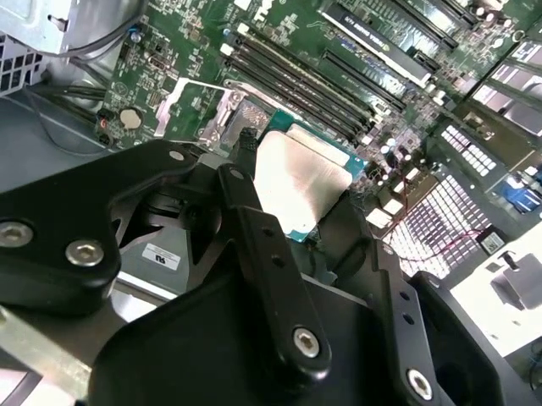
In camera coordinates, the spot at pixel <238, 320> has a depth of 6.9 centimetres.
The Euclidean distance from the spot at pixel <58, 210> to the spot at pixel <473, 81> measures 33.9 centimetres.
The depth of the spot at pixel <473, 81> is 29.6 centimetres.
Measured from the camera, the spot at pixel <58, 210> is 6.9 centimetres away.
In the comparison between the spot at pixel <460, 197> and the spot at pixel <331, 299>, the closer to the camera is the spot at pixel <331, 299>.
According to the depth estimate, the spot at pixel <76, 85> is 33.1 centimetres from the camera.
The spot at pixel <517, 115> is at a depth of 32.2 centimetres.
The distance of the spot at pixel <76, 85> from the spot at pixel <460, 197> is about 37.4 centimetres.
